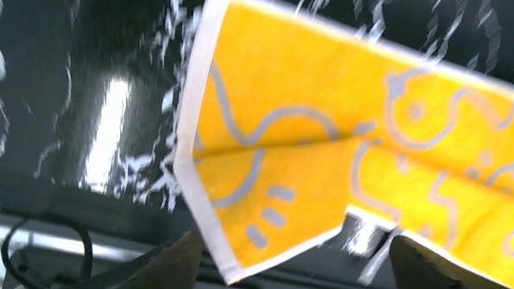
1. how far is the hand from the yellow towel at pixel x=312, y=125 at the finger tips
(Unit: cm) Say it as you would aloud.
Eighteen centimetres
